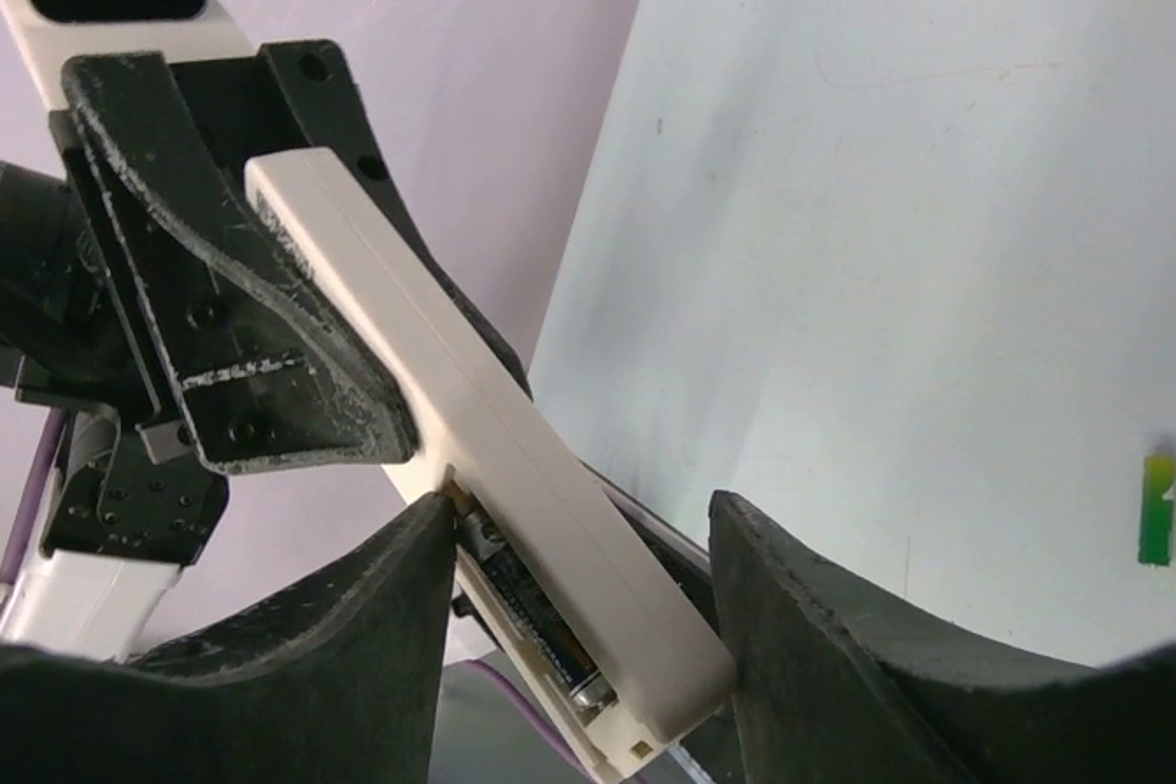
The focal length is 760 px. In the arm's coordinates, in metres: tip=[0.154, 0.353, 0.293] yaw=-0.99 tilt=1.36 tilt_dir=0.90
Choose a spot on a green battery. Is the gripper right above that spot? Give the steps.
Green battery: at (1161, 465)
Spot straight below the gripper: (1167, 583)
Gap right in the picture ≈ 0.008 m
Gap up in the picture ≈ 0.045 m
Picture right, in the arm's axes = (cos(yaw), sin(yaw)) = (cos(-0.99), sin(-0.99)) = (0.549, -0.836)
Picture up, in the arm's axes = (-sin(yaw), cos(yaw)) = (0.836, 0.549)
Move = gap right * picture right + gap up * picture up = 0.008 * (0.549, -0.836) + 0.045 * (0.836, 0.549) = (0.042, 0.018) m
Goal = tip + move = (0.154, 0.353) + (0.042, 0.018) = (0.196, 0.371) m
Distance to move = sqrt(0.042^2 + 0.018^2) = 0.046 m
Lined up (within 0.02 m)? 0.046 >= 0.02, so no
